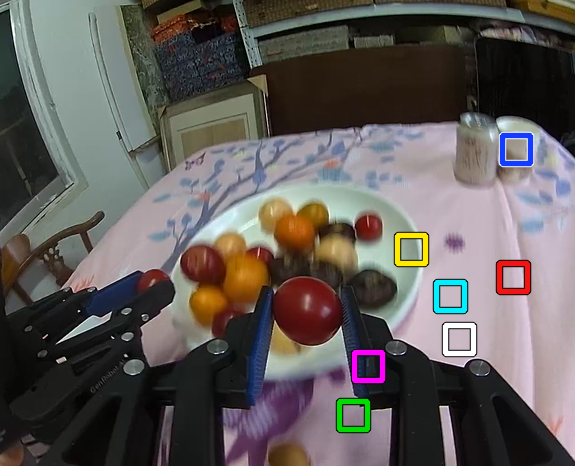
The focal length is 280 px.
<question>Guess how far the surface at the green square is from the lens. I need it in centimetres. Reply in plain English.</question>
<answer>Estimated at 17.0 cm.</answer>
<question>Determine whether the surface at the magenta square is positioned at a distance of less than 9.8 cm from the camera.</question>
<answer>yes</answer>
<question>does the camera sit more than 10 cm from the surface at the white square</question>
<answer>yes</answer>
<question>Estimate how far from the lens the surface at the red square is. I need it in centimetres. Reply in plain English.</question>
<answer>20.6 cm or so.</answer>
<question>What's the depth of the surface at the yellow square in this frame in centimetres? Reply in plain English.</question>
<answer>About 24.2 cm.</answer>
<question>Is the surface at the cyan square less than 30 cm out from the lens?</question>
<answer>yes</answer>
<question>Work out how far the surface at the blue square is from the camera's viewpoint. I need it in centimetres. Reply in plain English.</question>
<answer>Close to 27.2 cm.</answer>
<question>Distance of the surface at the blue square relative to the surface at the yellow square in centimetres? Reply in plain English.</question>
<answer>23.1 cm</answer>
